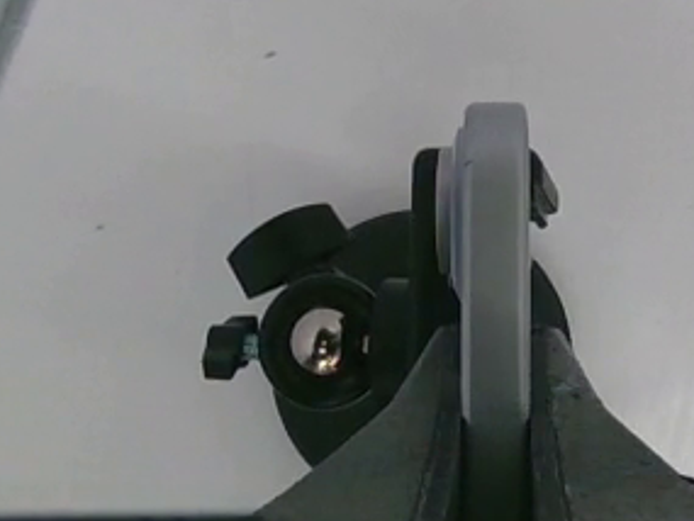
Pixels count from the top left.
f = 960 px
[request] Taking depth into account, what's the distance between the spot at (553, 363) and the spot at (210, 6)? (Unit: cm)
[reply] 31.6 cm
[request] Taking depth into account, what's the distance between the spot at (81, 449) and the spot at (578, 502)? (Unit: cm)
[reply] 33.9 cm
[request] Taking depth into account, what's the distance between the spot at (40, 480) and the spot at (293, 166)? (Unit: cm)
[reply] 15.5 cm
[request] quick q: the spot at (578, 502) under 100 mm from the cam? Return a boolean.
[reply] True
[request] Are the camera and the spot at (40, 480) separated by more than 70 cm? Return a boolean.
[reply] False
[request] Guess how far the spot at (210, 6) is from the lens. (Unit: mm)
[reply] 402 mm
